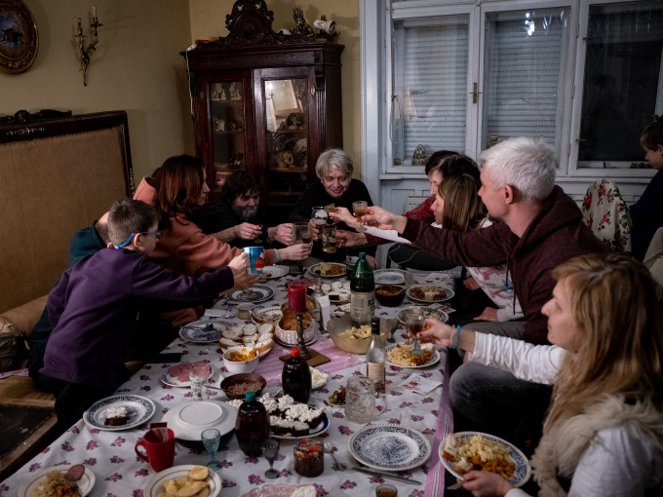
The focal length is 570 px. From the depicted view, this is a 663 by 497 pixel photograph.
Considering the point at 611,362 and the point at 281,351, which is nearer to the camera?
the point at 611,362

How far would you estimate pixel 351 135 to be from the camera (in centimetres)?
519

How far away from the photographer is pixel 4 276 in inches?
129

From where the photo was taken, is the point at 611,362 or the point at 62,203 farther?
the point at 62,203

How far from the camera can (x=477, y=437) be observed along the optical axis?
5.54ft

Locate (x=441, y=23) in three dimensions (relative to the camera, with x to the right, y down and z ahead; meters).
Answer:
(0.95, -1.95, 5.02)

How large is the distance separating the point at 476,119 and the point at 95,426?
165 inches

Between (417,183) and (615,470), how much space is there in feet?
13.6

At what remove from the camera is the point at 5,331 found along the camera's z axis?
2913 mm

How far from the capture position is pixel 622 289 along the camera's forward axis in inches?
54.1

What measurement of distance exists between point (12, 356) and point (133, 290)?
3.90ft

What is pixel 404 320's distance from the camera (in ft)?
7.92

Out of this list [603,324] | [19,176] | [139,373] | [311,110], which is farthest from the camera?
[311,110]

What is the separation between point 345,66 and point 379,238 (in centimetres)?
204

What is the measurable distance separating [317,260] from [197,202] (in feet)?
2.80

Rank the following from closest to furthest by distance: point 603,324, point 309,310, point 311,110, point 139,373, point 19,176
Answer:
1. point 603,324
2. point 139,373
3. point 309,310
4. point 19,176
5. point 311,110

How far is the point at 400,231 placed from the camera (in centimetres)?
302

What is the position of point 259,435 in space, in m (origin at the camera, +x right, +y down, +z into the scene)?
(-0.20, 0.53, 1.60)

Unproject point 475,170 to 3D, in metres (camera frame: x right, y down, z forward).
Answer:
(0.83, -0.45, 3.36)

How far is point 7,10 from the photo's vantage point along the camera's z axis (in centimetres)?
332

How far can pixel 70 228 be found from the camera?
12.3ft

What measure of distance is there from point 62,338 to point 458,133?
399 cm

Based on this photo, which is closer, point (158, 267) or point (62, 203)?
point (158, 267)
